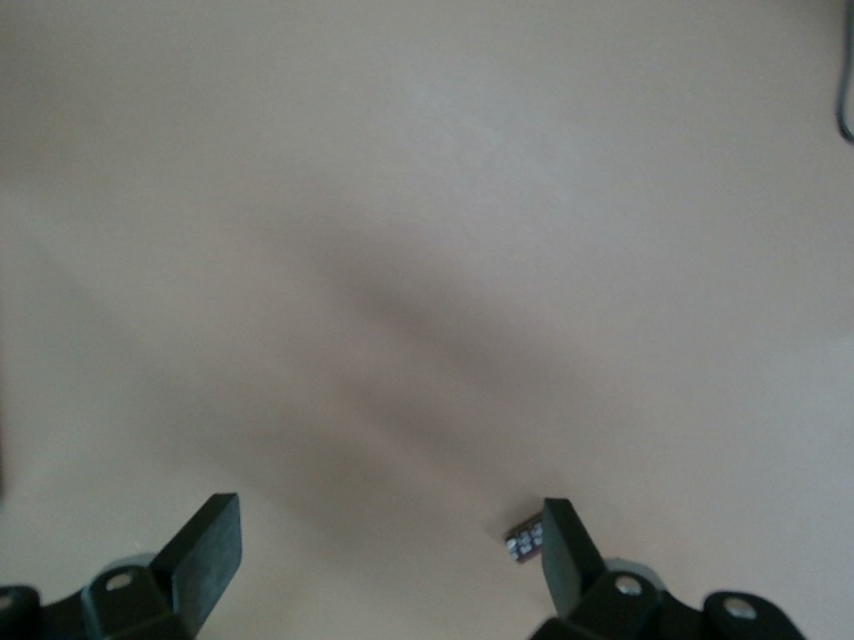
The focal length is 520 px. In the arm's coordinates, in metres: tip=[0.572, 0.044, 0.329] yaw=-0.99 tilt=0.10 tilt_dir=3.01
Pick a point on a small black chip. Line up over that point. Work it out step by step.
Small black chip: pixel (525, 542)
Going straight down, the gripper lands at: (438, 318)
Error right in the image: about 0.084 m
Error up in the image: about -0.219 m
Image right, in the arm's axes = (cos(yaw), sin(yaw)) = (cos(-0.99), sin(-0.99)) = (0.549, -0.836)
Image up, in the arm's axes = (-sin(yaw), cos(yaw)) = (0.836, 0.549)
Move = error right * image right + error up * image up = 0.084 * (0.549, -0.836) + (-0.219) * (0.836, 0.549) = (-0.137, -0.190) m
New position = tip + move = (0.572, 0.044) + (-0.137, -0.190) = (0.435, -0.146) m
Distance to move = sqrt((-0.137)^2 + (-0.190)^2) = 0.234 m
Lined up already (within 0.02 m)? 0.234 >= 0.02, so no
